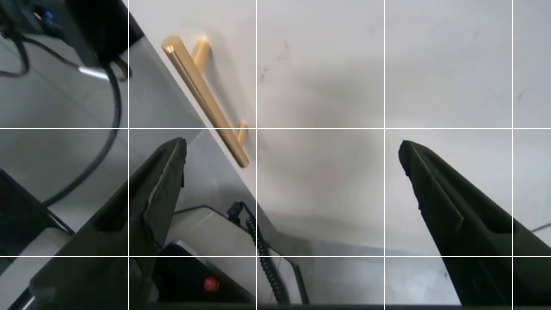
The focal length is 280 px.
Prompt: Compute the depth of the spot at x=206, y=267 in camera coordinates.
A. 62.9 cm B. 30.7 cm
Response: A

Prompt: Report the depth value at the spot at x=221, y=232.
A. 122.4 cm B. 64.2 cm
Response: B

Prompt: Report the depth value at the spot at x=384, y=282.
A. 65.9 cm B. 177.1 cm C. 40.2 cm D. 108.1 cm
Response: A

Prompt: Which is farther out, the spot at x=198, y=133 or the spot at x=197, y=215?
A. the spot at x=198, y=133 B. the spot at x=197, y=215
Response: A

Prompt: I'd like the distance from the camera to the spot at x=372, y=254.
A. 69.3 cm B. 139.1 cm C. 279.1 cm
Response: A

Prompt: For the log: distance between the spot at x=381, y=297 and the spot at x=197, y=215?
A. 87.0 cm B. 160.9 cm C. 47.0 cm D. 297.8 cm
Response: C

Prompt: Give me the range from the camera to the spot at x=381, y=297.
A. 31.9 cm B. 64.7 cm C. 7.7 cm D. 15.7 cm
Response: B

